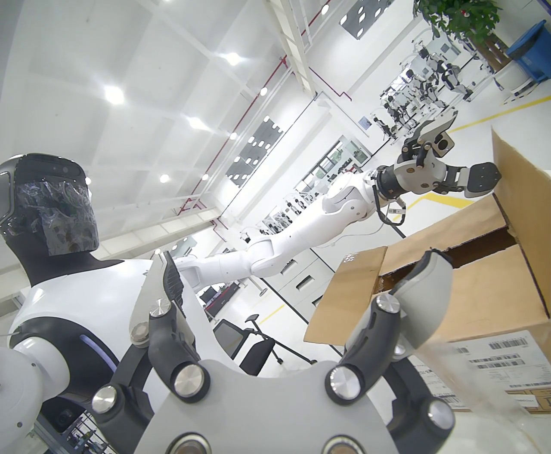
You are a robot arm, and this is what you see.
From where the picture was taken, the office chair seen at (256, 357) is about 140 cm away.
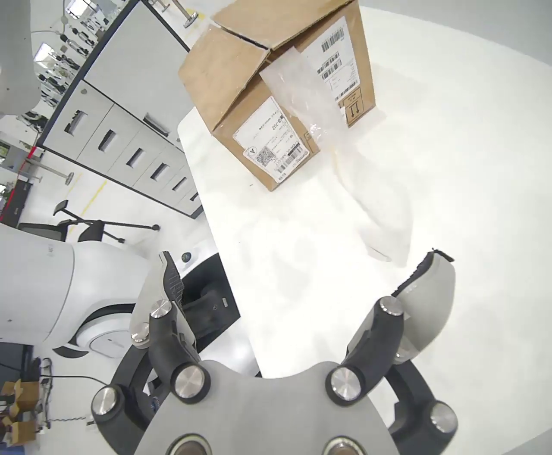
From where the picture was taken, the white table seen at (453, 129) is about 28 cm away.
